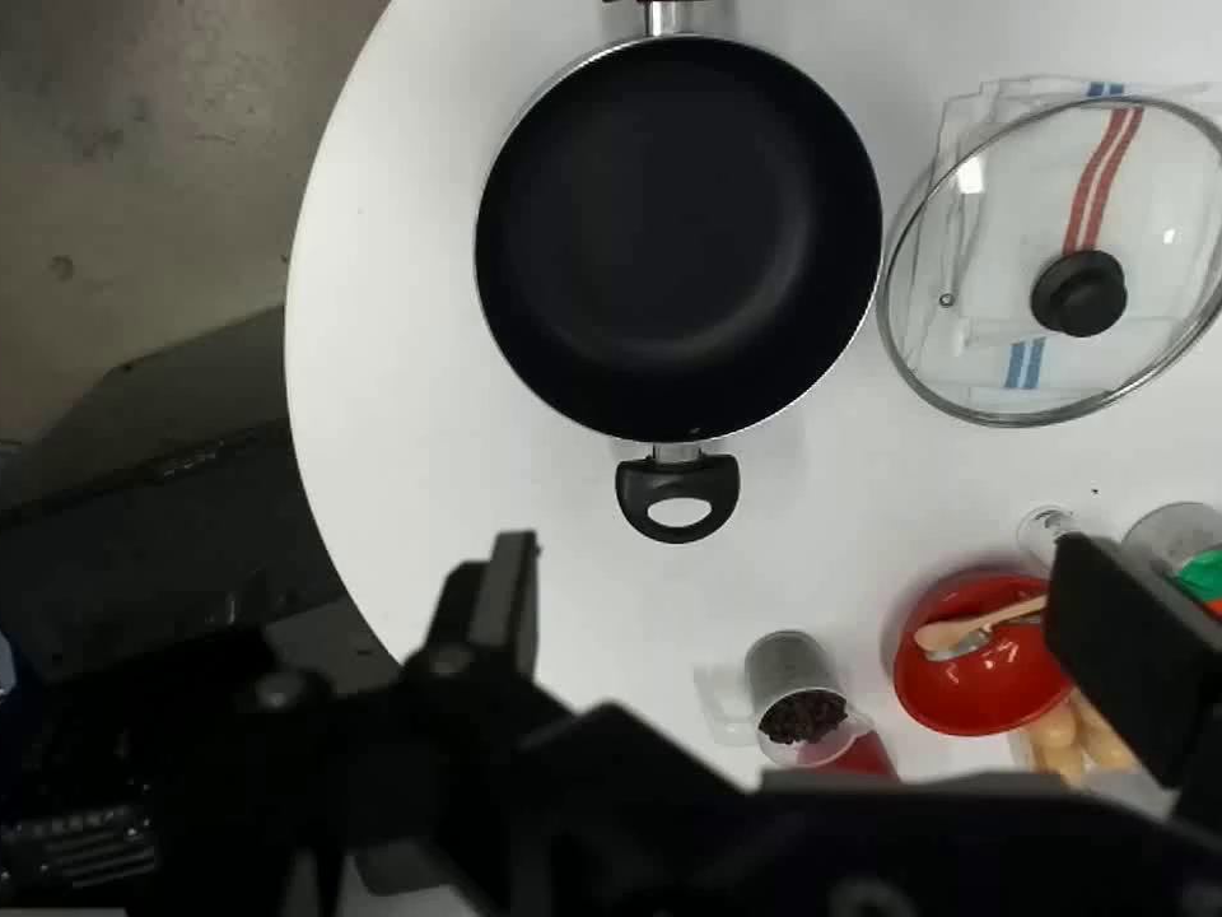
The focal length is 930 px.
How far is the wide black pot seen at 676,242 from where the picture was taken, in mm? 660 millimetres
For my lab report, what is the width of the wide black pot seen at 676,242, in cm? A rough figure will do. 25 centimetres
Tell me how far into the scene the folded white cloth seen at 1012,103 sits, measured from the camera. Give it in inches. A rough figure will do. 25 inches
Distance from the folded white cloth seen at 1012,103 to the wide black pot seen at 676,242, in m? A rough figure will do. 0.24 metres
